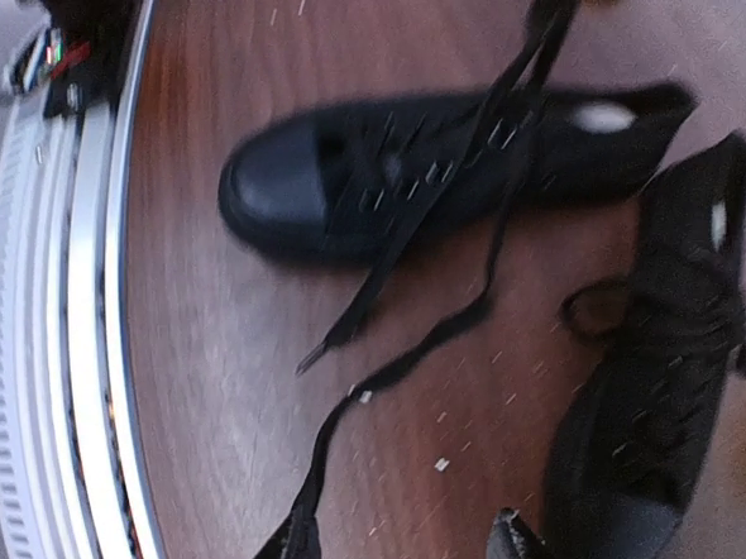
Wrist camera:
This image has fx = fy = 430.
**Question:** How far do I shift left or right to line up with the shoe located at (632, 439)? Give it in m. Roughly is fine.
**Answer:** right by 0.10

**Question:** Report the distance the shoe located at (632, 439) lies ahead of the fingertips along the gripper's heading. Give it in m. Roughly is fine. Just the number.
**Answer:** 0.06

